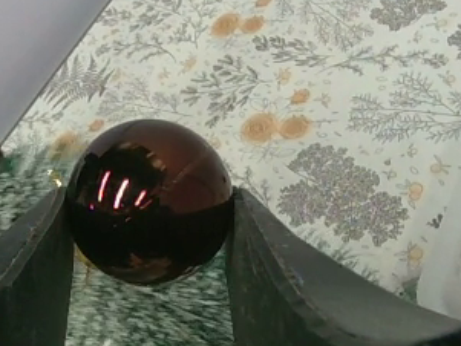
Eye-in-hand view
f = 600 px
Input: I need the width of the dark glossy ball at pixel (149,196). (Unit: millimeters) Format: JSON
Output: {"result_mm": 35}
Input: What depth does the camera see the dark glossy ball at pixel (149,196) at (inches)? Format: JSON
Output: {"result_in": 4.7}
